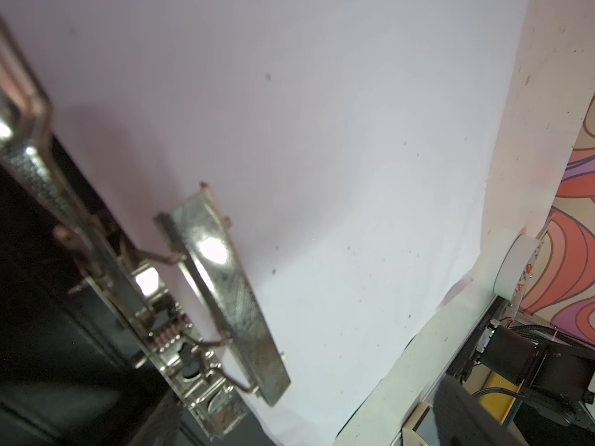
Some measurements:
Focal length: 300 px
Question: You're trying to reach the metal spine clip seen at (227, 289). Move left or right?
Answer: Left

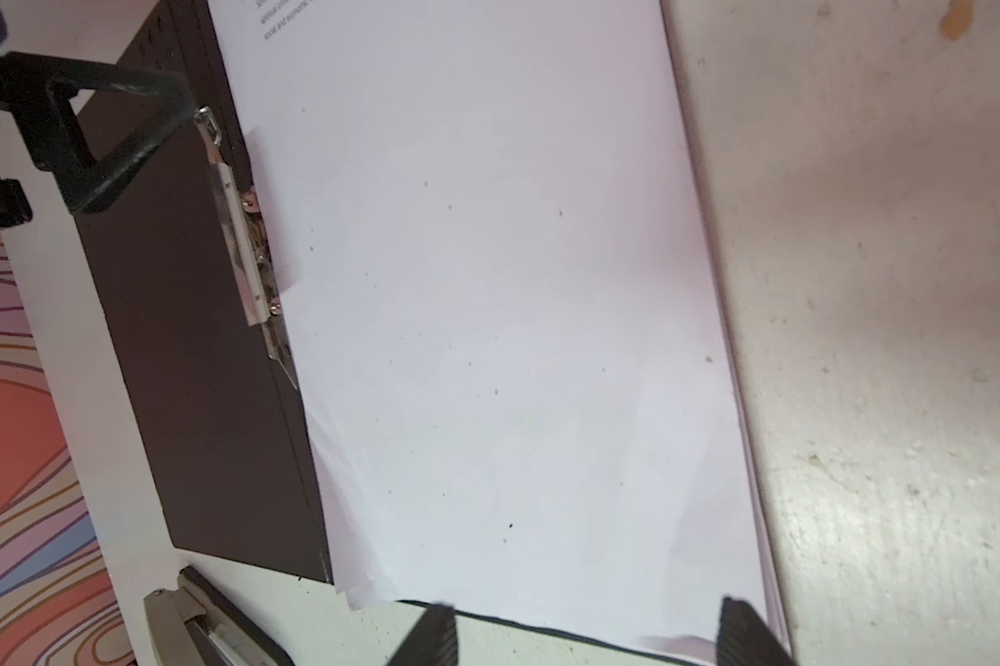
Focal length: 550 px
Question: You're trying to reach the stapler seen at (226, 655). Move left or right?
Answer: Left

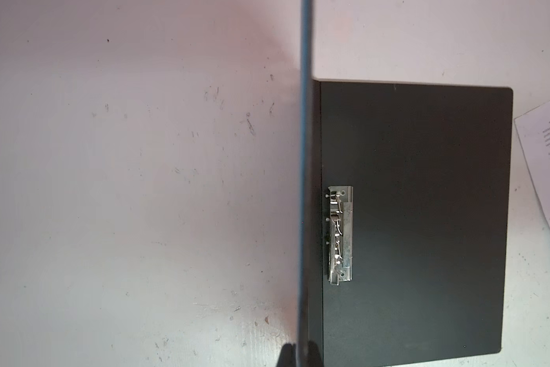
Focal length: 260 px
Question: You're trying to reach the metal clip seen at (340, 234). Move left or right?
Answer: Right

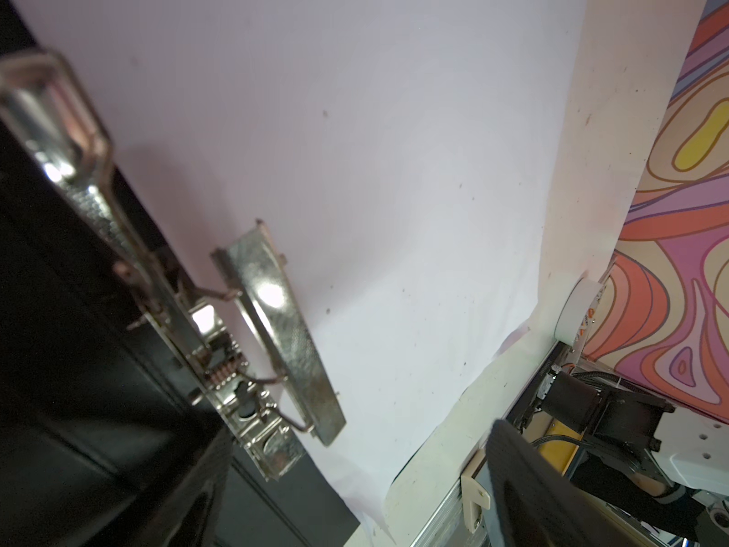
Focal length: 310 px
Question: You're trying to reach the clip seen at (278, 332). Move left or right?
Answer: Left

